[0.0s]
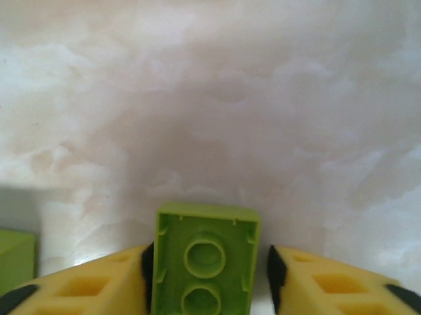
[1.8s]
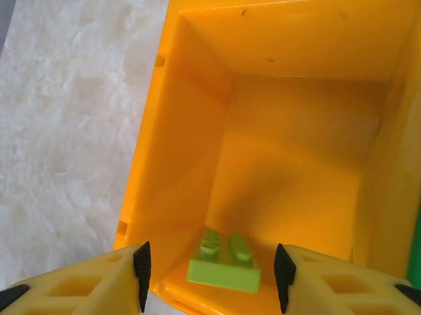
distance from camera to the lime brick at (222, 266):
113 millimetres
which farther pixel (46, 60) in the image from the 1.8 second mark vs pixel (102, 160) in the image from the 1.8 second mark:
pixel (46, 60) in the image from the 1.8 second mark
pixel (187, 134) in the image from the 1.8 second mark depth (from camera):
157 millimetres
